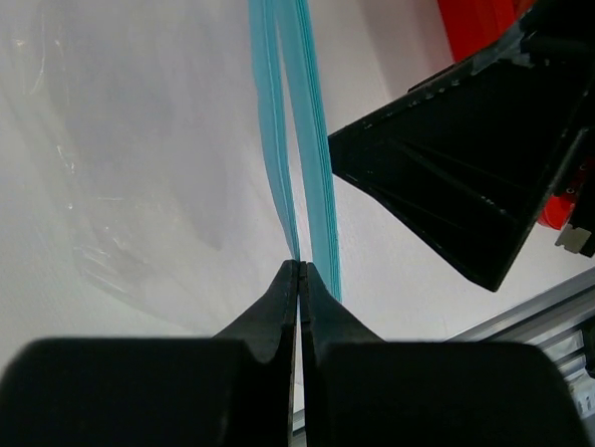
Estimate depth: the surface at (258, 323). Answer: 8.6 centimetres
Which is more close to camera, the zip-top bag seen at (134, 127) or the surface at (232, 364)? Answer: The surface at (232, 364)
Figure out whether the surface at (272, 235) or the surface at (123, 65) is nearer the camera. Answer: The surface at (123, 65)
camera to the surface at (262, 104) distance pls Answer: 27.9 centimetres
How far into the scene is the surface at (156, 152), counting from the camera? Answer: 27.2 centimetres
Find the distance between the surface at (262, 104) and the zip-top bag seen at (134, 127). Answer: 8.8 centimetres
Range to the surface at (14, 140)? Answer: 25.3 centimetres
